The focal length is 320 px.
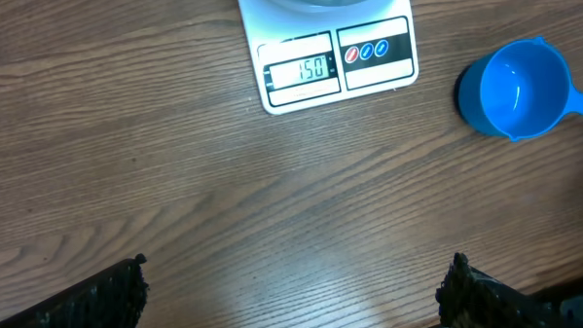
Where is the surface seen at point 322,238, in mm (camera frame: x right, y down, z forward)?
(32, 77, 324)

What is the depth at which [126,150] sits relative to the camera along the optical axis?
0.303 m

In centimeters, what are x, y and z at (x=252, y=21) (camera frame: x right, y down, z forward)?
(-3.4, -12.6, 28.0)

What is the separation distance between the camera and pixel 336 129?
1.034 feet

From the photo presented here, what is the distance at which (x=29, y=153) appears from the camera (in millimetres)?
297

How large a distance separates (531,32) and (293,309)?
0.381m

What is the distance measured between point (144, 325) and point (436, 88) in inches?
15.02

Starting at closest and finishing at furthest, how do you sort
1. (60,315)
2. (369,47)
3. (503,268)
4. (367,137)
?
(60,315) → (369,47) → (367,137) → (503,268)

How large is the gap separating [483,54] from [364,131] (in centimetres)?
14.8

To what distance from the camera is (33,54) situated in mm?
290

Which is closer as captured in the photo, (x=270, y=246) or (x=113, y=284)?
(x=113, y=284)

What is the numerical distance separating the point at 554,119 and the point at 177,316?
1.342 feet

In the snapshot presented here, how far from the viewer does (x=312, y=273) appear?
12.84 inches

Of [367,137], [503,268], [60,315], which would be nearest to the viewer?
[60,315]

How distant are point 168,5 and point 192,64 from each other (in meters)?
0.057

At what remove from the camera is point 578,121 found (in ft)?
1.089

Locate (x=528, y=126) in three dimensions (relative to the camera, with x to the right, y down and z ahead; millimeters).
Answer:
(227, -36, 294)

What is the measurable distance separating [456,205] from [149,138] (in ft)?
1.049

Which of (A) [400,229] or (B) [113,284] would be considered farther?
(A) [400,229]

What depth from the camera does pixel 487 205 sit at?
0.333 metres

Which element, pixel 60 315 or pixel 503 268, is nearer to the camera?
pixel 60 315

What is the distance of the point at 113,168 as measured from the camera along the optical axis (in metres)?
0.303

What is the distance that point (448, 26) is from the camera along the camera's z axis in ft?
1.030
